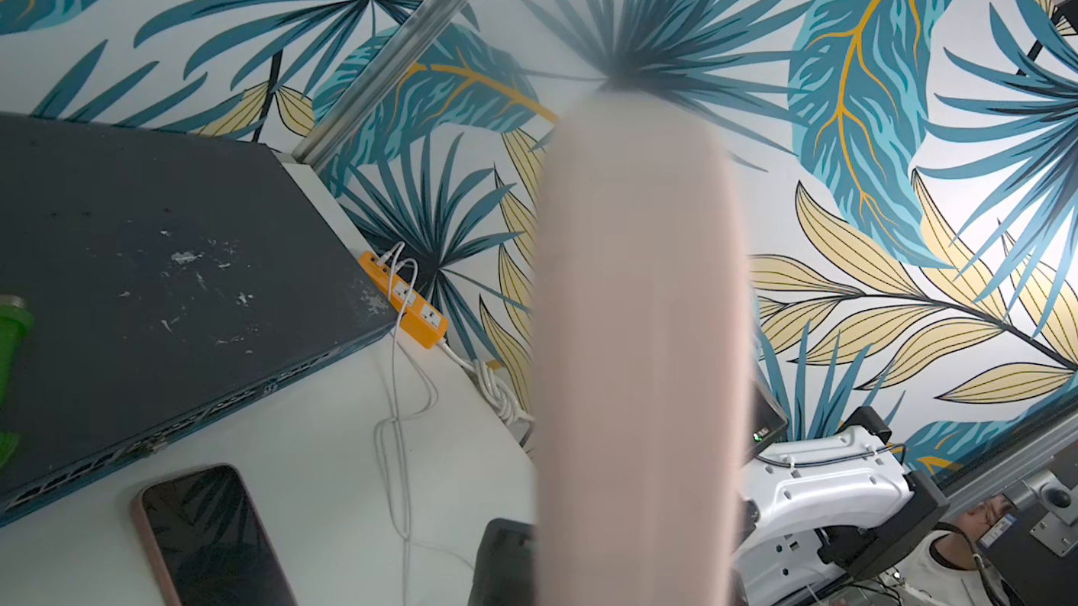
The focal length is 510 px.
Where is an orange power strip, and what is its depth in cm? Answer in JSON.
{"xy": [424, 323], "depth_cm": 75.8}
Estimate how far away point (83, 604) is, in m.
0.318
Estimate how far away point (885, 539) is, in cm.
42.6
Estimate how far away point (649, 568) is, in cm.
6.9
